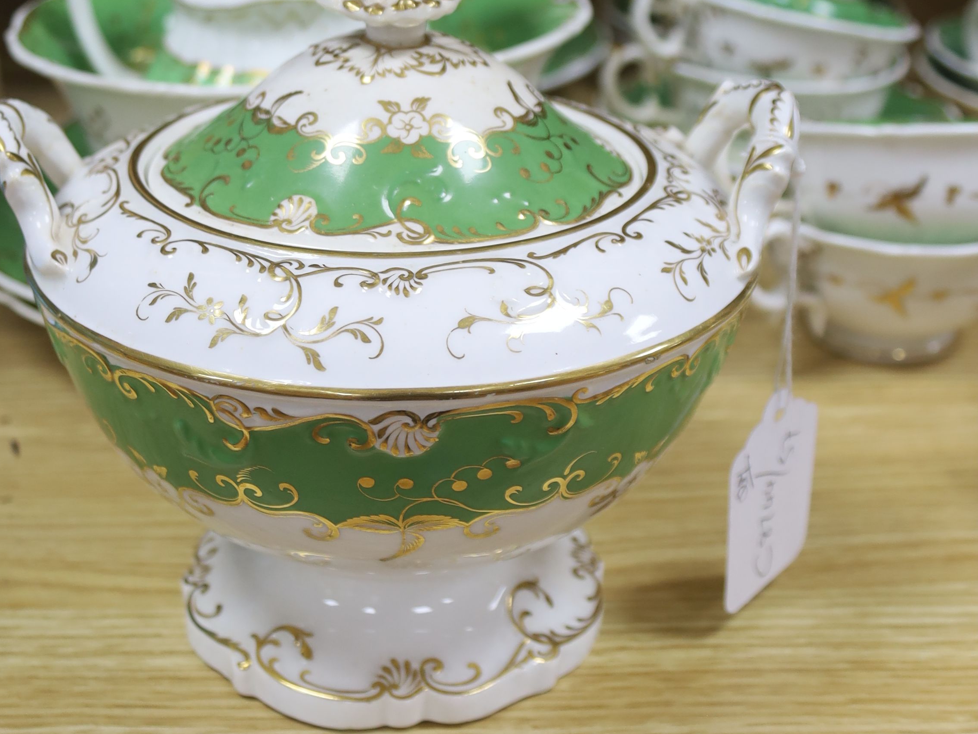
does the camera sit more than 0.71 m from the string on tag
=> no
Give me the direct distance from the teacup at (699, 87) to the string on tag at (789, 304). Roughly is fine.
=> 0.22 m
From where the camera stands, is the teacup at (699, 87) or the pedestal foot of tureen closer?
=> the pedestal foot of tureen
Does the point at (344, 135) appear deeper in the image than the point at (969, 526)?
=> no
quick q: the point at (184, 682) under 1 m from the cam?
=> yes
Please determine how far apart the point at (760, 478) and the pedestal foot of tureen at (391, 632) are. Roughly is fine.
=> 0.10 m
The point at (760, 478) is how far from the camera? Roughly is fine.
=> 0.52 m
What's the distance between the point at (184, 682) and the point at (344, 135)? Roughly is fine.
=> 0.14 m
